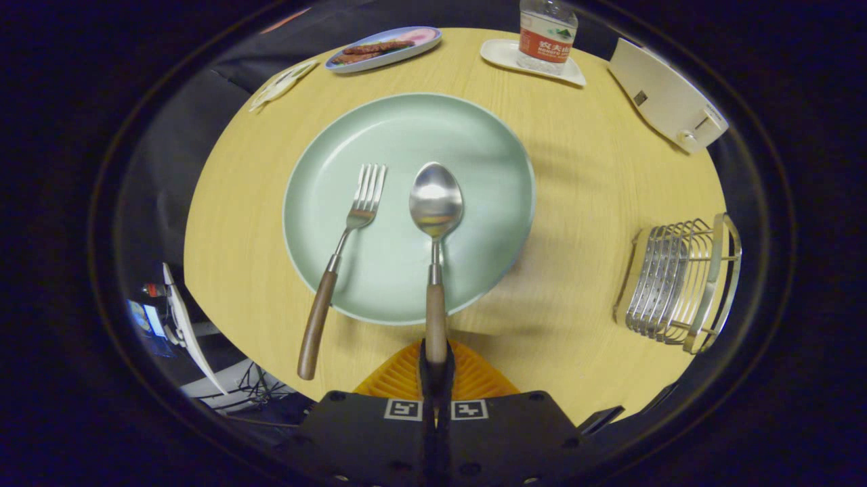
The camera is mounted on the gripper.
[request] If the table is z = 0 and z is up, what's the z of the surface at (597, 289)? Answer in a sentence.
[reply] Its height is 0 mm.
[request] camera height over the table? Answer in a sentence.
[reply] It's 153 mm up.
